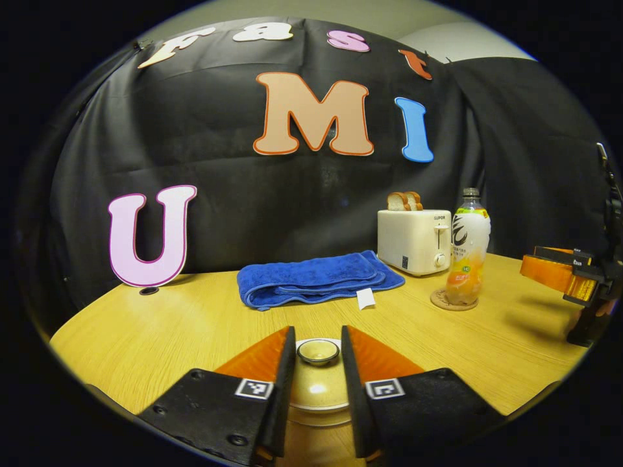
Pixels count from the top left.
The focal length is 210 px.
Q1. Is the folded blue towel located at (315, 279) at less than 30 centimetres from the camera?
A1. No.

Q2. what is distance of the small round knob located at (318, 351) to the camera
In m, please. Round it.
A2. Approximately 0.12 metres.

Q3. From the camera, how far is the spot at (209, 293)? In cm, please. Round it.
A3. Estimated at 43 centimetres.

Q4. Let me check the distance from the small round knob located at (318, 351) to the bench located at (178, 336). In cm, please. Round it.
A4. Just about 26 centimetres.

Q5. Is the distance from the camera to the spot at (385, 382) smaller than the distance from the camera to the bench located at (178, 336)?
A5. Yes.

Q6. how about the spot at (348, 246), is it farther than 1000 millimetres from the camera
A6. No.

